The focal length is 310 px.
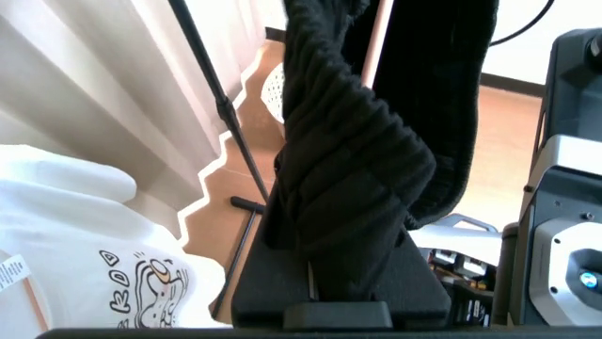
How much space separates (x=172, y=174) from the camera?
1.148m

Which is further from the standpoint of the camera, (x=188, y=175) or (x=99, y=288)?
(x=188, y=175)

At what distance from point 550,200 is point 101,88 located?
0.937m

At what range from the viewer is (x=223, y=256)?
1.271m

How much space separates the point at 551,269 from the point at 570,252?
0.035 meters

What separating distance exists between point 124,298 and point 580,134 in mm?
686

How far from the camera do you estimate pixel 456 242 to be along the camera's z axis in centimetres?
98.5

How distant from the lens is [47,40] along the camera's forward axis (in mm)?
610

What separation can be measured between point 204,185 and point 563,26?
1633mm

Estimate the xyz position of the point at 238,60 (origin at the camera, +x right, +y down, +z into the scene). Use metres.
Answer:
(-0.245, -0.437, 1.227)

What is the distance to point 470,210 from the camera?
129.2cm

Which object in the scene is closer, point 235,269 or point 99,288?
point 99,288

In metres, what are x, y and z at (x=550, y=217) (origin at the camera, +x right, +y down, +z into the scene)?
(0.345, 0.067, 0.415)

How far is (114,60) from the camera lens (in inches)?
29.39

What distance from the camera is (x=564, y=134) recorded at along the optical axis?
431 mm

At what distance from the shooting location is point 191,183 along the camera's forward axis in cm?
128.0

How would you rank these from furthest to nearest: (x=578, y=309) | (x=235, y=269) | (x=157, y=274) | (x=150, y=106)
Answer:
1. (x=235, y=269)
2. (x=150, y=106)
3. (x=157, y=274)
4. (x=578, y=309)

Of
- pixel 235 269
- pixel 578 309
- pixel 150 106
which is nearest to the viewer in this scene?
pixel 578 309

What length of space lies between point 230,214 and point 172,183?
0.963 ft

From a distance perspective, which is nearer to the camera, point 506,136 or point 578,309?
point 578,309

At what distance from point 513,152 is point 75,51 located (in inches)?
65.22

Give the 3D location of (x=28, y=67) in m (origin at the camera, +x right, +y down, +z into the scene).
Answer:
(-0.525, -0.197, 0.586)

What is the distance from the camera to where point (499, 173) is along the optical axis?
1.355m
